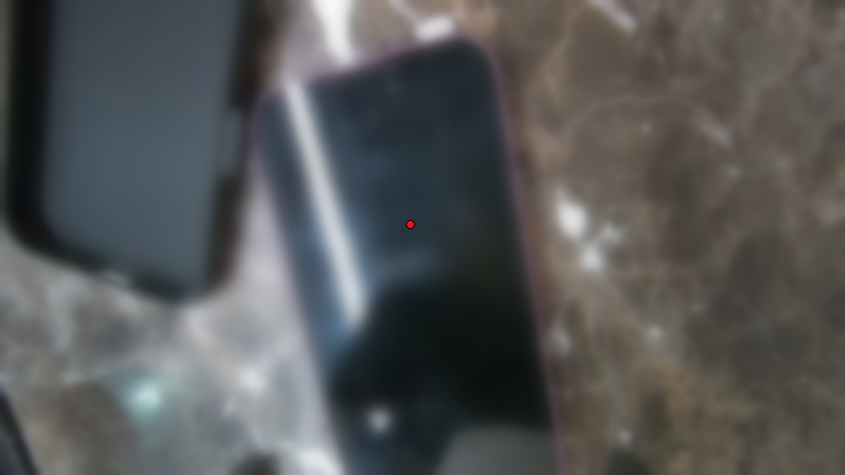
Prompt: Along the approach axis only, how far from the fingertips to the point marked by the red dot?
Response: Roughly 1.5 inches

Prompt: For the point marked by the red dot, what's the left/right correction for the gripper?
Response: Left 0.3 inches

